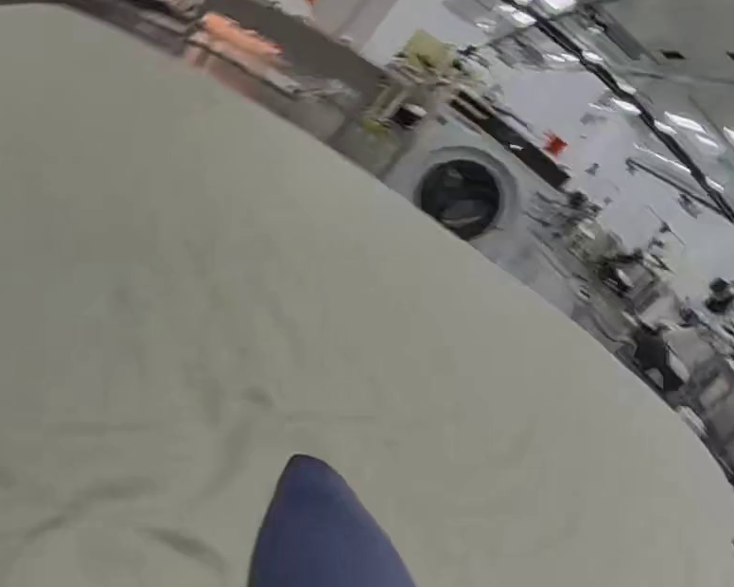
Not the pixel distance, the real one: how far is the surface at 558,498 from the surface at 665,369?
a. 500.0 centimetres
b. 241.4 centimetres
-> a
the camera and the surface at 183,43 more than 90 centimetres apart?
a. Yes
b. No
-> a
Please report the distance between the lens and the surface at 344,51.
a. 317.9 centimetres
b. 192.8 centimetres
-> b
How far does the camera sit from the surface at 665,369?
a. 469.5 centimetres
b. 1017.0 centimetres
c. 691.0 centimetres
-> a
